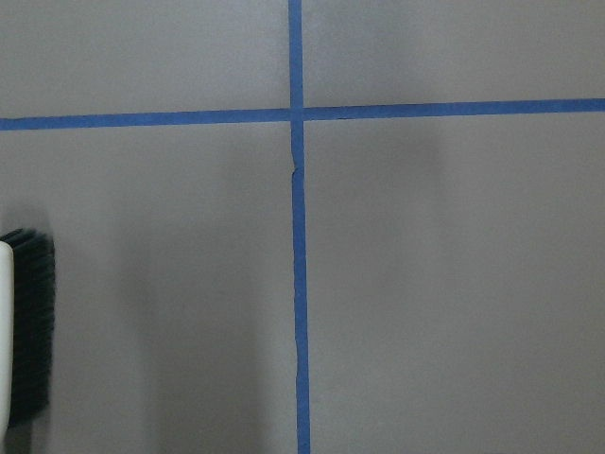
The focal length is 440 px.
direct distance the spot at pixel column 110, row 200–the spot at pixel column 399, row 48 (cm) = 25.5
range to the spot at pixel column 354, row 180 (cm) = 33.9
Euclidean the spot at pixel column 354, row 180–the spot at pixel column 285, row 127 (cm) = 6.8
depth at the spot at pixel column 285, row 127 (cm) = 34.0
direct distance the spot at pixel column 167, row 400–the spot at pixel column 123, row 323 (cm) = 7.0
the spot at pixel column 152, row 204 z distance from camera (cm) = 34.5
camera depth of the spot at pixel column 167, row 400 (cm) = 34.6
